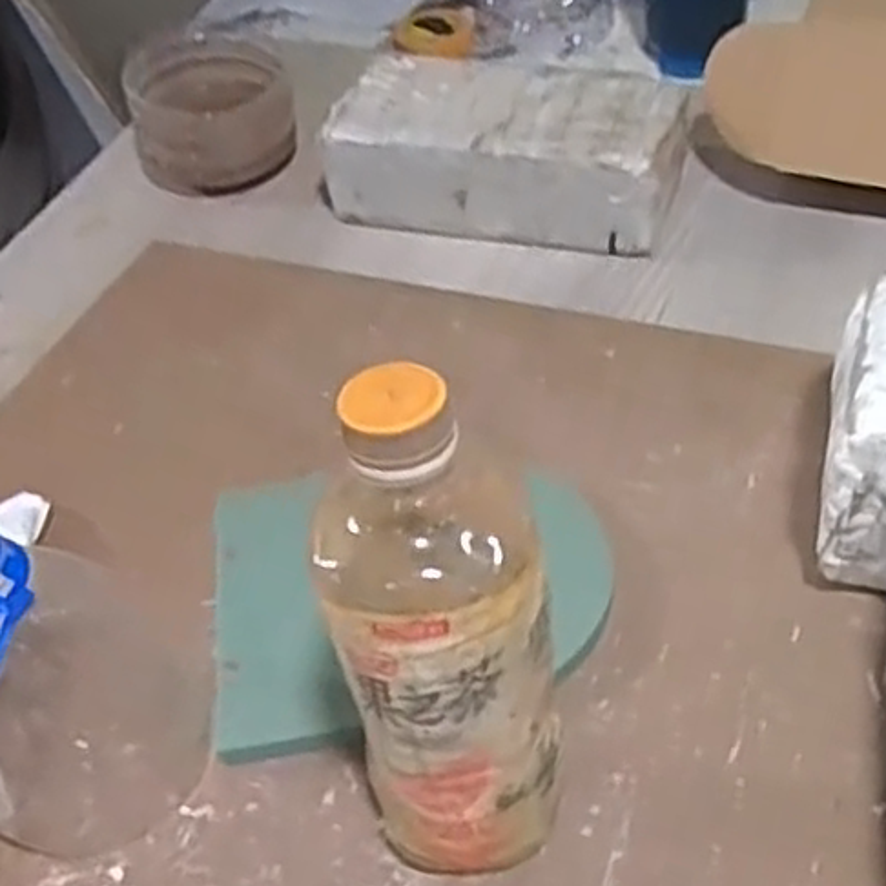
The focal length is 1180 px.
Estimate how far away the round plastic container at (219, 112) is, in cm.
75.9
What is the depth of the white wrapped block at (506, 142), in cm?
70.7
